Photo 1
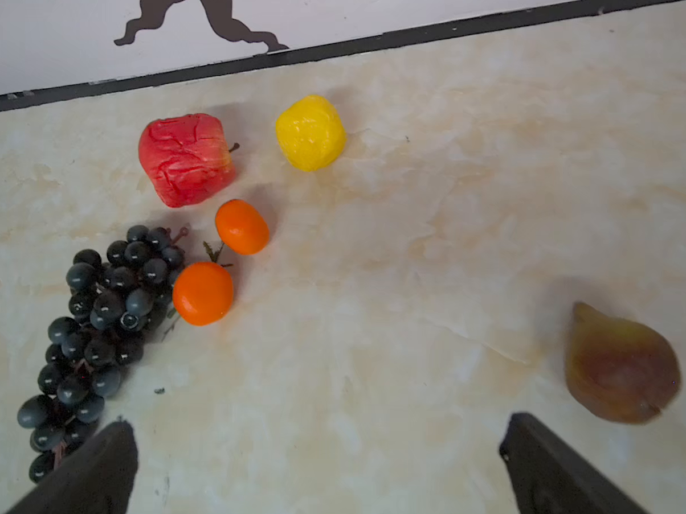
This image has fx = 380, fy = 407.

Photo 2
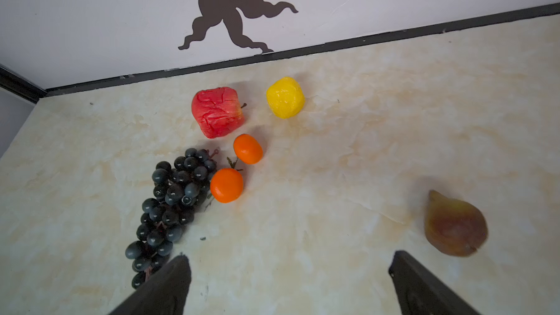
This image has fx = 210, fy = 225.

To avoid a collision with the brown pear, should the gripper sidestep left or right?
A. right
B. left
B
